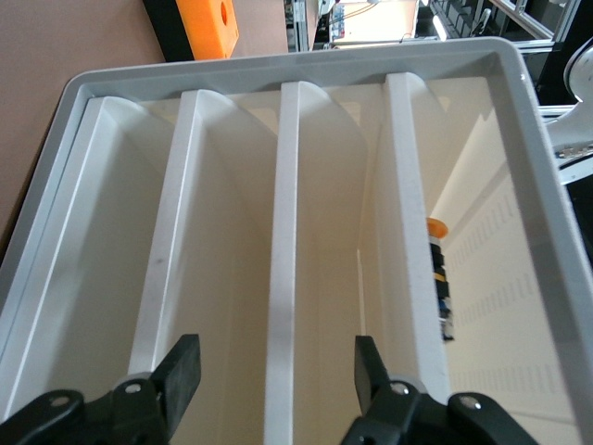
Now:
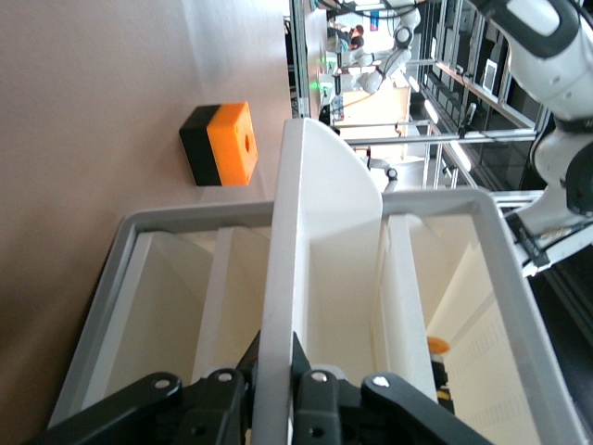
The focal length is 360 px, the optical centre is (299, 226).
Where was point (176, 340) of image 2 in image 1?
[144, 229]
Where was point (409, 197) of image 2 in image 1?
[411, 49]
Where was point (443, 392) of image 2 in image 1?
[439, 274]
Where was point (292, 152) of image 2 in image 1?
out of view
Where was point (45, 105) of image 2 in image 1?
out of view
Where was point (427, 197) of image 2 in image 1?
[433, 49]
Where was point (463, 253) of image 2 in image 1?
[472, 129]
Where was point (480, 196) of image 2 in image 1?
[501, 46]
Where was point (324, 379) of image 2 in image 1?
on the gripper
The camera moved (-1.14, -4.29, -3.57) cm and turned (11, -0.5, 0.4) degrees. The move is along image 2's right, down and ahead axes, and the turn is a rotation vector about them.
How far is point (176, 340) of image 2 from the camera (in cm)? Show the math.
In image 1: (144, 229)
Lens distortion: small
Without the rotation = (144, 229) rotated by (-11, 0.5, -0.4) degrees = (145, 300)
Shift in y = 300 - 340 = -40 px
Pixels from centre = 300 - 226 = 74 px
Depth = (focal length * move down - pixels from centre * move ahead) / shift = (360 * (-4.29) - 74 * (-3.57)) / (-40) = (-1544.4 - (-264.18)) / (-40) = -1280.22 / (-40) = 32.0 cm
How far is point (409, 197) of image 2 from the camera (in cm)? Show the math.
In image 1: (411, 49)
Lens distortion: small
Without the rotation = (411, 49) rotated by (-11, 0.5, -0.4) degrees = (406, 127)
Shift in y = 127 - 197 = -70 px
Pixels from centre = 127 - 226 = -99 px
Depth = (focal length * move down - pixels from centre * move ahead) / shift = (360 * (-4.29) - (-99) * (-3.57)) / (-70) = (-1544.4 - 353.43) / (-70) = -1897.83 / (-70) = 27.1 cm
